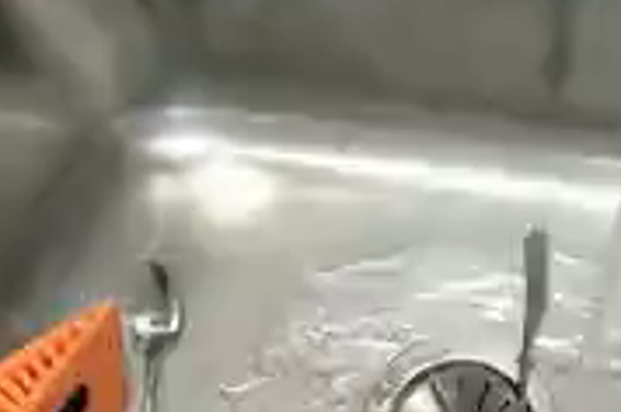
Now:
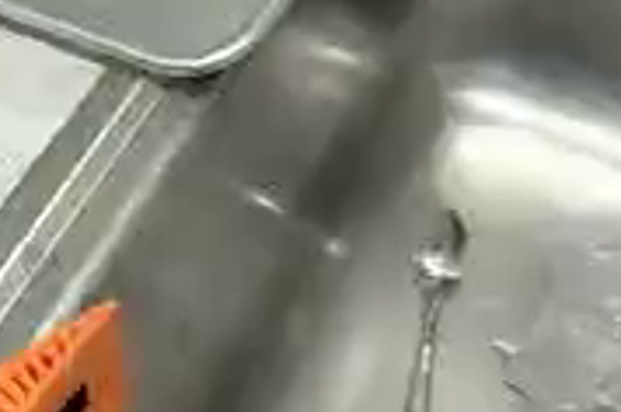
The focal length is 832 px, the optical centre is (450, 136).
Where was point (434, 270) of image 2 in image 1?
[146, 329]
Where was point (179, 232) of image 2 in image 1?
out of view
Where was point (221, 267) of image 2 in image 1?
out of view
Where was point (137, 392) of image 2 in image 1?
out of view
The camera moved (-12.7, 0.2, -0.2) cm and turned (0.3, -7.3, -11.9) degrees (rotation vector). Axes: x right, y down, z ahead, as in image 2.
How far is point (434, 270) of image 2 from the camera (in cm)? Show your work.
Same point in image 1: (146, 329)
Lens distortion: small
With the camera's turn undone = (146, 329) rotated by (-0.3, 7.3, 11.9) degrees = (229, 272)
Disparity in x = 229 - 434 = -205 px
Pixels from centre = 229 - 450 = -221 px
Depth = (focal length * move right - pixels from centre * move ahead) / disparity = (832 * (-12.7) - (-221) * (-0.2)) / (-205) = (-10566.4 - 44.2) / (-205) = -10610.6 / (-205) = 51.8 cm
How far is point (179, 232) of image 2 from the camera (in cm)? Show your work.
Same point in image 1: out of view, so can't triangulate
Depth by eye ≈ 34.3 cm
